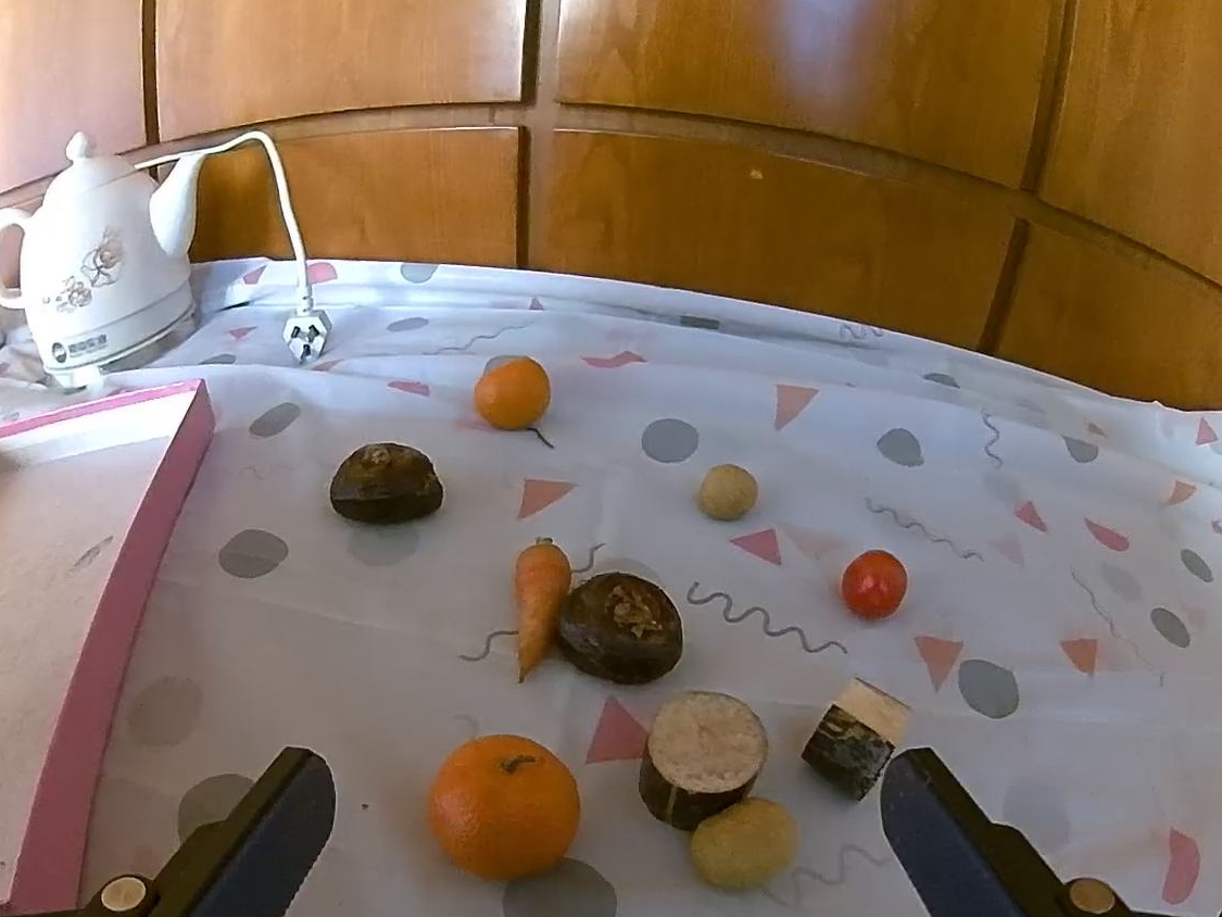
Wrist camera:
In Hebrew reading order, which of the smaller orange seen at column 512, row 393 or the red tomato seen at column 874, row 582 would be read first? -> The red tomato.
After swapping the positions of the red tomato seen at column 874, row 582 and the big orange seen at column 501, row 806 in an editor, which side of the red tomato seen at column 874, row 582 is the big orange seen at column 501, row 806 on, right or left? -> Right.
